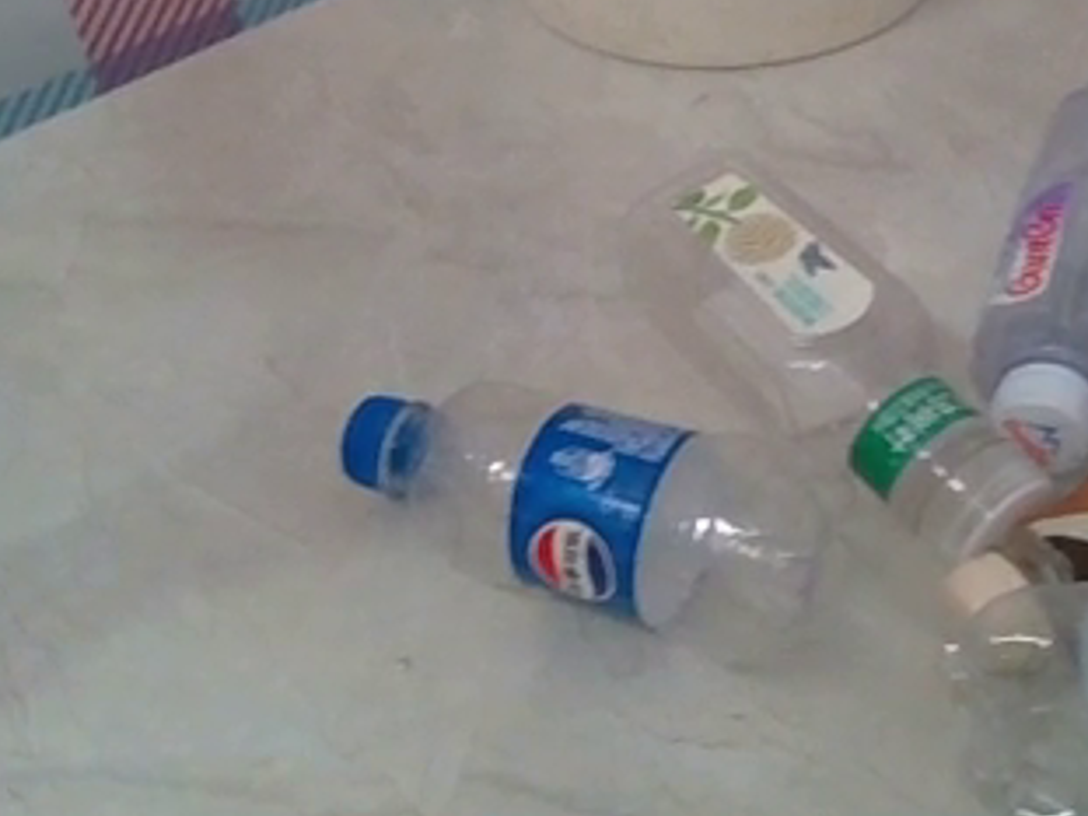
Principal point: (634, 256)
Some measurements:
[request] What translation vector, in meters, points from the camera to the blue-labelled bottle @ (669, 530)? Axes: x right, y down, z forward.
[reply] [0.010, 0.074, 0.371]
